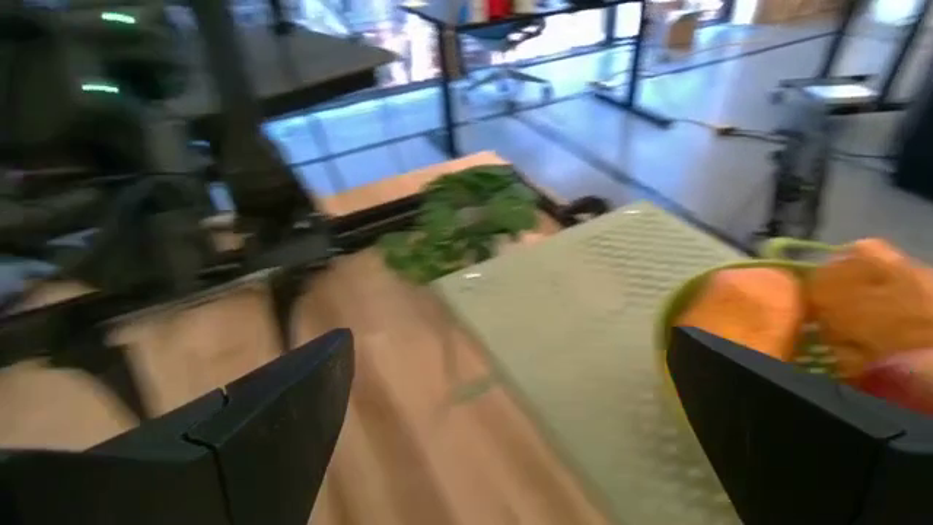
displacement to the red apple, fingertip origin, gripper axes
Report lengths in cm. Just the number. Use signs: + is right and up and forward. (+12.8, -3.5, +3.6)
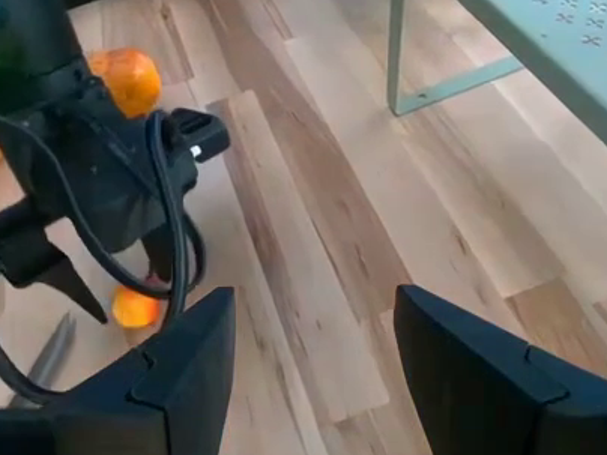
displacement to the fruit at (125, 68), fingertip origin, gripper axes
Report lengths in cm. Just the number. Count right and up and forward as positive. (-13.3, +3.4, +30.9)
